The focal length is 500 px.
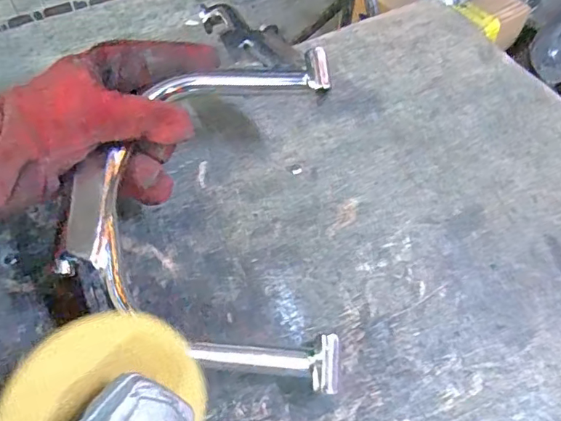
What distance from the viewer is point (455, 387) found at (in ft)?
1.224

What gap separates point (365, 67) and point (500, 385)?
1.191 ft

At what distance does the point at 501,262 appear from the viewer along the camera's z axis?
17.07 inches

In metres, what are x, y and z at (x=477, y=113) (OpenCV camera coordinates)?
(0.212, -0.104, 0.540)

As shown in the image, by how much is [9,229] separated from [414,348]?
1.175ft

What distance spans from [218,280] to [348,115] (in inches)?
9.00

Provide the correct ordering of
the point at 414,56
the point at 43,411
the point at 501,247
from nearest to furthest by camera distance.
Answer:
the point at 43,411
the point at 501,247
the point at 414,56

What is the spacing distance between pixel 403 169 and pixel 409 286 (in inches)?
4.98

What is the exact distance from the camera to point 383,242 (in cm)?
43.9

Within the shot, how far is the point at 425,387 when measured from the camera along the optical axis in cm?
37.2

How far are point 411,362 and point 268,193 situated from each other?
0.192 meters

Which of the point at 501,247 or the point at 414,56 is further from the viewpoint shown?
the point at 414,56

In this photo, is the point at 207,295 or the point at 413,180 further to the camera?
the point at 413,180

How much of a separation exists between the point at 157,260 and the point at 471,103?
372mm

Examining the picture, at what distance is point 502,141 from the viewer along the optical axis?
51.8 centimetres

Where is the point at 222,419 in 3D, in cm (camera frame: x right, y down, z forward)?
(-4.2, 14.9, 35.8)

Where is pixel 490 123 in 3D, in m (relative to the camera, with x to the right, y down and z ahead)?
(0.223, -0.092, 0.533)

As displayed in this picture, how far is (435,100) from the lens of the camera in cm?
54.6

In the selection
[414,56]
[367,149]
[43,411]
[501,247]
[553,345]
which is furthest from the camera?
[414,56]

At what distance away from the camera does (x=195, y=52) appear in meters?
0.415

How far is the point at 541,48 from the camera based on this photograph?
124.6 centimetres

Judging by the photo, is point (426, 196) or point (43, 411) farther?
point (426, 196)

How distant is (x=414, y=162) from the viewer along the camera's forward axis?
495 millimetres
